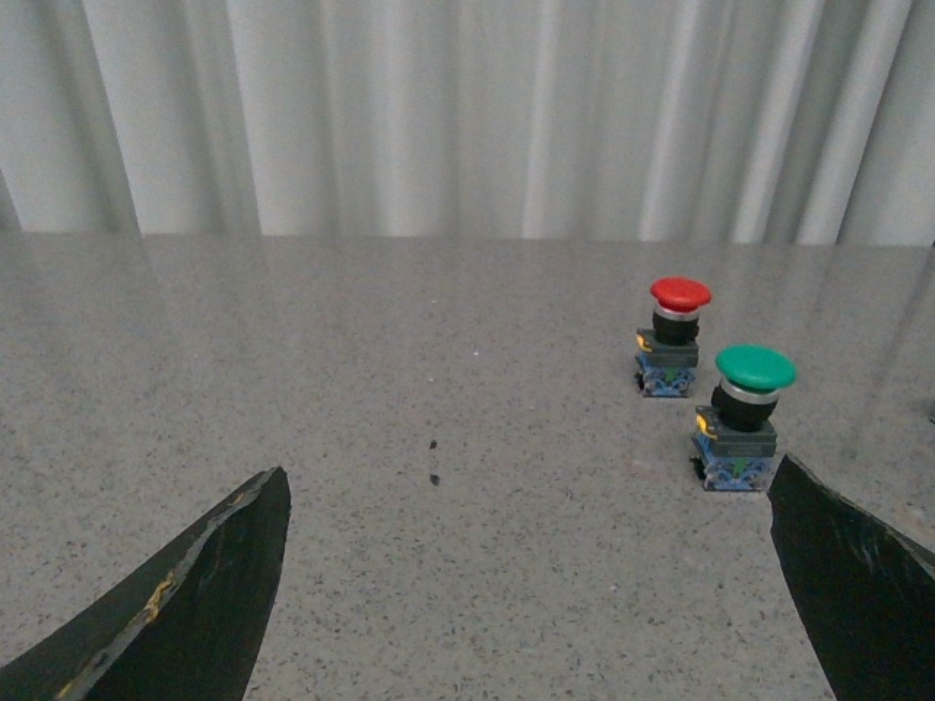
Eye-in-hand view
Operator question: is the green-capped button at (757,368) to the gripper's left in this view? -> no
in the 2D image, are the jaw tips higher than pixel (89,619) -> Yes.
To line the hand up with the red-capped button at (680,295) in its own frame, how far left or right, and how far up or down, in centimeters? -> Aligning the claw with the red-capped button at (680,295) in the gripper's own frame takes 12.8 centimeters to the right and 8.2 centimeters down.
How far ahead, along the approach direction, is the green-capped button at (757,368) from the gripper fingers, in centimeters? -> 17.4 centimeters ahead.
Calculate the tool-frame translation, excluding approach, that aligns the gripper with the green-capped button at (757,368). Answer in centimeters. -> Move 13.8 centimeters to the right and 8.2 centimeters down.
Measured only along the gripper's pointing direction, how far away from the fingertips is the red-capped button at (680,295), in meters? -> The red-capped button at (680,295): 0.265 meters.
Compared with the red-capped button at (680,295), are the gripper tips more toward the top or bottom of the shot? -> The gripper tips are closer to the bottom edge than the red-capped button at (680,295).
